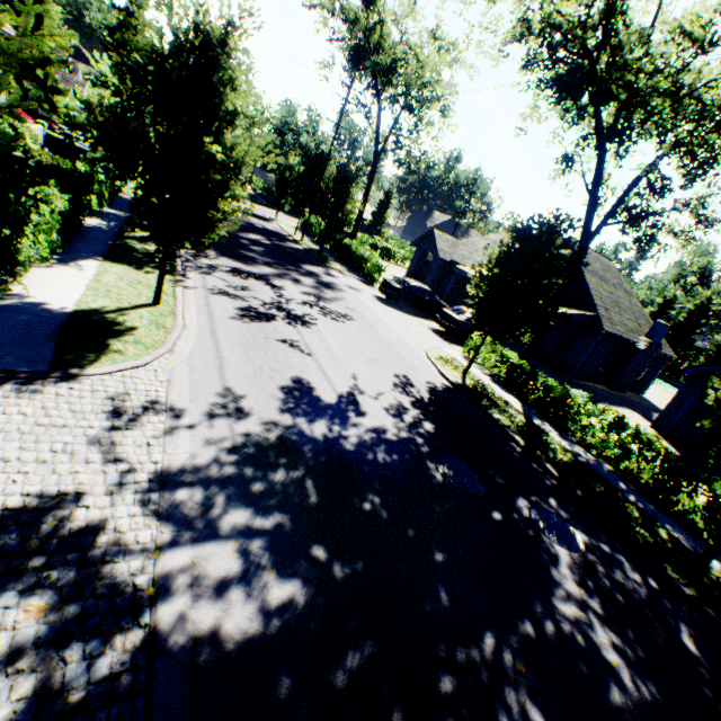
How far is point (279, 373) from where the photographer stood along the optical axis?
8.70 m

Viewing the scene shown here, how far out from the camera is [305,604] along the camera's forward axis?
4.10m

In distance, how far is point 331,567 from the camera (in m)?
4.64

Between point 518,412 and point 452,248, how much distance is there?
24976mm

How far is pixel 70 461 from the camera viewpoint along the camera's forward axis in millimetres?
4520

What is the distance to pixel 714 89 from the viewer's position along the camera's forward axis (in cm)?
955

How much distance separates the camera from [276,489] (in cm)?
542

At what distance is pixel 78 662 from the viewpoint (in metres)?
2.95

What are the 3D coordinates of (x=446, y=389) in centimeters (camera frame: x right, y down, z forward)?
(294, 98, 1230)

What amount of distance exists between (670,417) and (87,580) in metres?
23.5

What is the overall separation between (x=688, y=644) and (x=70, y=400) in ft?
34.6

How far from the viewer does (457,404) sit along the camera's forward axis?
449 inches

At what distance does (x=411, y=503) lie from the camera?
636 centimetres

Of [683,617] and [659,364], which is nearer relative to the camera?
[683,617]

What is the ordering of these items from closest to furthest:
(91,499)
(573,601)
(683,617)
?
(91,499) → (573,601) → (683,617)

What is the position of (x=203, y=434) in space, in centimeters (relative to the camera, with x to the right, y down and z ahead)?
(-255, 120, 586)

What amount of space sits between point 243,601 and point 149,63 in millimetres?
8629

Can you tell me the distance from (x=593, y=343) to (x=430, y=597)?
22.0m

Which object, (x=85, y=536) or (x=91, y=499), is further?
(x=91, y=499)

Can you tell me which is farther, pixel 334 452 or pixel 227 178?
pixel 227 178

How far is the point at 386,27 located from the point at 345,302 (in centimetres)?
2402

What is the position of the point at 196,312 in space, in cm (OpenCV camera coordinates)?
(-457, -133, 1005)

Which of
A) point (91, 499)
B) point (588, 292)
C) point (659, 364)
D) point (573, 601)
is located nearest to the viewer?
point (91, 499)
